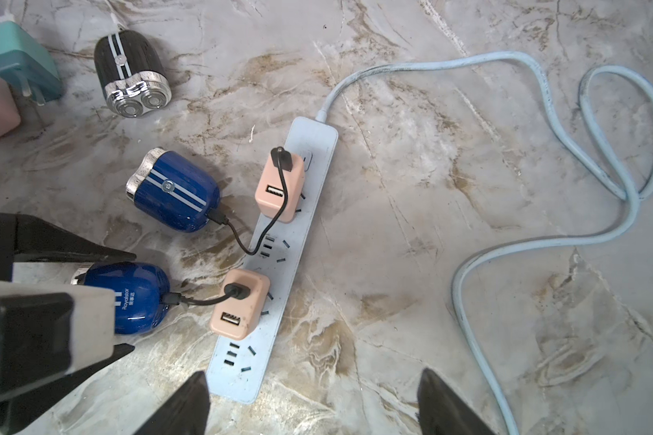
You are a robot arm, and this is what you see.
Horizontally, the teal charger seen at (x=24, y=64) is offset from the gripper to the left.
In the camera picture, the jaws need to travel toward the teal charger seen at (x=24, y=64) by going up.
The fingertips would draw level with the teal charger seen at (x=24, y=64) after a forward move of 202 mm.
